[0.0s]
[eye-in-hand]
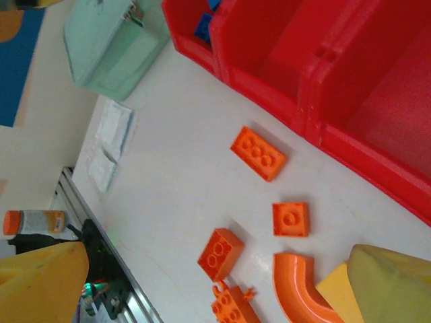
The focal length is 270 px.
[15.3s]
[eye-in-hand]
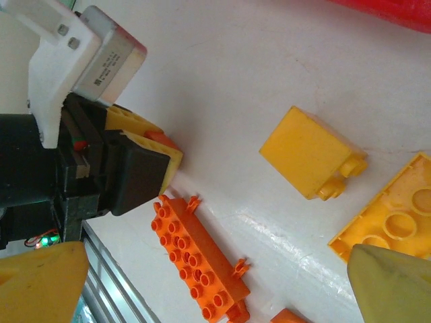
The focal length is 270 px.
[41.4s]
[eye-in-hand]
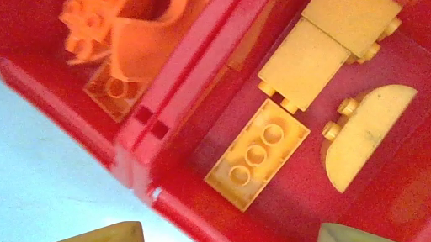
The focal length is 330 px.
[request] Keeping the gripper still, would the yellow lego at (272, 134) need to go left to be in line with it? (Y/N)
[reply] Y
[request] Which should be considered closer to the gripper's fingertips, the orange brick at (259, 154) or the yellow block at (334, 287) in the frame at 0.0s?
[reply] the yellow block
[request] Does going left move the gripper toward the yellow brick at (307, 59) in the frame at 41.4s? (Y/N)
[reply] N
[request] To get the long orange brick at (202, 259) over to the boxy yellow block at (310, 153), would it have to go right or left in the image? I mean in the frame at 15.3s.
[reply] right
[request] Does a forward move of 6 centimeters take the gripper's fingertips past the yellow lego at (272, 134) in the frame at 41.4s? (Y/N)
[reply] N
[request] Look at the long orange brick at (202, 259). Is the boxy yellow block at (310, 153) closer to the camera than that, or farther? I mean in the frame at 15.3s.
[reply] closer
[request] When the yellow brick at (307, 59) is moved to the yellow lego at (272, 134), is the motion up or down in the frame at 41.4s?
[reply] down
